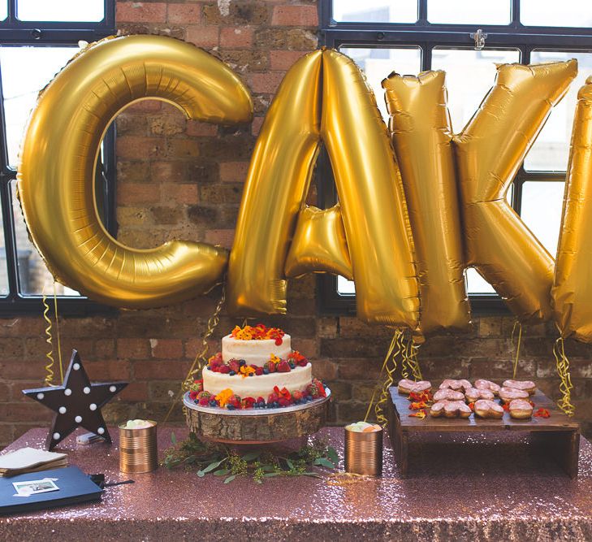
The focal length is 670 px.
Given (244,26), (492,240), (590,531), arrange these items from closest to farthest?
(590,531), (492,240), (244,26)

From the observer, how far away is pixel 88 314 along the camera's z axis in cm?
198

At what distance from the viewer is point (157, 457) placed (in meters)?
1.62

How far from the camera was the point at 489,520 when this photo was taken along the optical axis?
4.35ft

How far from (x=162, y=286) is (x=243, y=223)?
26 cm

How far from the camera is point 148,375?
6.54 ft

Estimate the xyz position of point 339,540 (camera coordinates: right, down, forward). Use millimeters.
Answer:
(85, 532, 1313)

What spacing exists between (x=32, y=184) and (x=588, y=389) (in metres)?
1.67

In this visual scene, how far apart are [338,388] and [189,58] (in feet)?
3.37

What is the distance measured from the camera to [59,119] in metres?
1.55

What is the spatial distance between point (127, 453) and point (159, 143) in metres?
0.88

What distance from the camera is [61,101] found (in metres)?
1.56

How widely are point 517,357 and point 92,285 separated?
47.8 inches

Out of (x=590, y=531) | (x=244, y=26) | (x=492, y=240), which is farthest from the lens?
(x=244, y=26)

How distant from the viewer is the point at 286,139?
1.65 m

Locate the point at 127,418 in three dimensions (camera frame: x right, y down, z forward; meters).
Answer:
(-0.51, 0.44, 2.01)

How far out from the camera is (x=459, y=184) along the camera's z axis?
1.65 meters

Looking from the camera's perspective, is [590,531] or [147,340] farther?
[147,340]

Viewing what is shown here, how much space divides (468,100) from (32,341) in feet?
4.89

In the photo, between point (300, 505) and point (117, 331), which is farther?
point (117, 331)

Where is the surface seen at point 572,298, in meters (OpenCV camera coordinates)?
(0.66, 0.07, 1.58)

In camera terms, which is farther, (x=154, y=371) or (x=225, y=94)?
(x=154, y=371)

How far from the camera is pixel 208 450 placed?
1.65m
